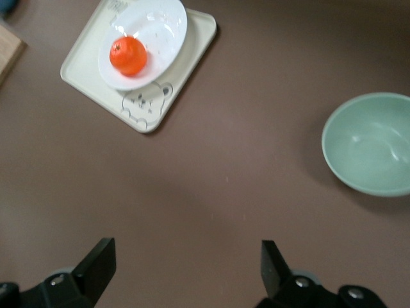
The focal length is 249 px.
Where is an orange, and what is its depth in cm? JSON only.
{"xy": [128, 55], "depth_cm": 49.0}
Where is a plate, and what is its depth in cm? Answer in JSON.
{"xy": [161, 32], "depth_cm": 54.2}
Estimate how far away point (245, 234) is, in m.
0.371
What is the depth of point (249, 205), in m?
0.379
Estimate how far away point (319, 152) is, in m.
0.358
